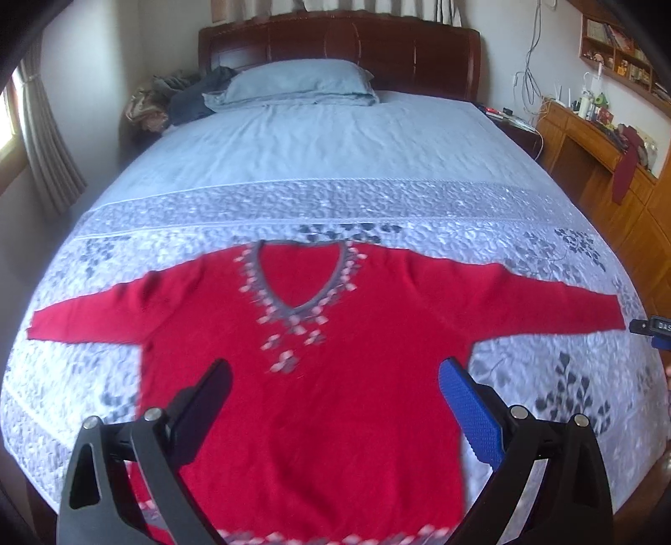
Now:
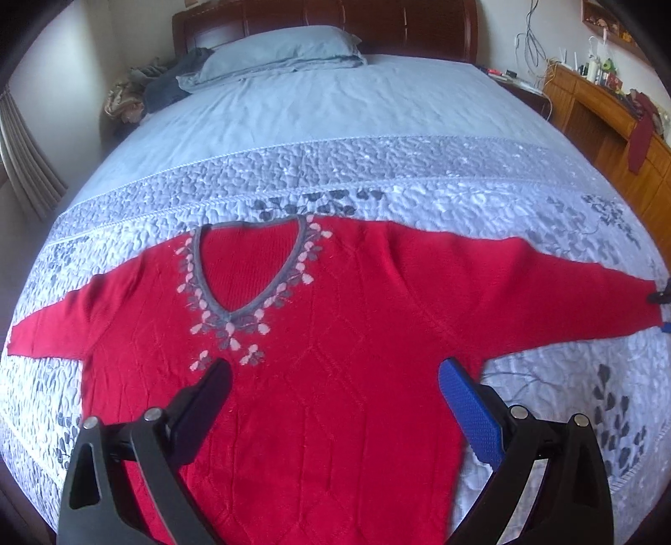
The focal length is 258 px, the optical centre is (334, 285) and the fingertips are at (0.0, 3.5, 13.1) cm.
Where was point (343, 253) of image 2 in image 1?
[375, 270]
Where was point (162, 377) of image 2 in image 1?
[234, 356]
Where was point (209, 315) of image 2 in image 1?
[275, 310]
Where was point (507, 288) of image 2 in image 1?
[488, 298]
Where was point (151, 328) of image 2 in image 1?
[218, 318]
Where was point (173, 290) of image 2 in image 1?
[237, 290]
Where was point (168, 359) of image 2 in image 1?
[239, 342]
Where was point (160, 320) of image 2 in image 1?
[226, 312]
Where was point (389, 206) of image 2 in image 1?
[405, 238]
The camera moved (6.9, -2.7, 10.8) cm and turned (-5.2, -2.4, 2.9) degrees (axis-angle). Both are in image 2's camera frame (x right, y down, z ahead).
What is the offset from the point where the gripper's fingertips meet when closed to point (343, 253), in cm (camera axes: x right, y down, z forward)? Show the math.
Same point in image 1: (375, 270)
Lens distortion: small
Without the rotation = (375, 270) rotated by (5.2, 2.4, -2.9) degrees = (385, 244)
Disparity in x = 385 - 343 = 42 px
Pixels from centre = 385 - 334 = 51 px
Depth = (focal length * move right - pixels from centre * move ahead) / disparity = (258 * 6.9 - 51 * 10.8) / 42 = (1780.2 - 550.8) / 42 = 1229.4 / 42 = 29.3 cm
Right of the camera = (x - centre x) * depth / focal length = (343 - 334) * 29.3 / 258 = 1.0 cm
Down from the camera = (y - centre y) * depth / focal length = (253 - 285) * 29.3 / 258 = -3.6 cm
From the fingertips = (right, down, depth) - fingertips = (1.0, -3.6, 29.3) - (0.0, 3.5, 13.1) = (1.0, -7.1, 16.2) cm
If I closed now, would that point be between the fingertips? no
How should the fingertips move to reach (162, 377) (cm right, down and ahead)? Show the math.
Same point in image 1: (234, 356)
Lens distortion: too large to triangulate
Depth by eye ≈ 21.3 cm
Right of the camera ≈ -18.0 cm
Down from the camera ≈ 9.6 cm
From the fingertips = (right, down, depth) - fingertips = (-18.0, 9.6, 21.3) - (0.0, 3.5, 13.1) = (-18.0, 6.1, 8.2) cm
If I closed now, would that point be between the fingertips? no
